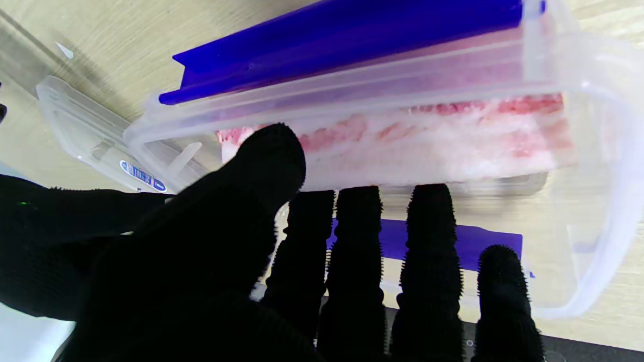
measured depth of the spot at pixel [551, 220] (cm):
19
viewer distance to the spot at pixel [27, 63] (cm):
25
the spot at pixel [26, 268] camera depth (cm):
15
camera-to-spot at pixel [77, 82] distance (cm):
24
distance from the spot at pixel [201, 11] to the spot at pixel [585, 330] (cm):
45
estimated 3D distance, the spot at pixel [27, 63] to the spot at pixel [551, 220] (cm):
42
camera range to the spot at pixel [585, 330] (cm):
31
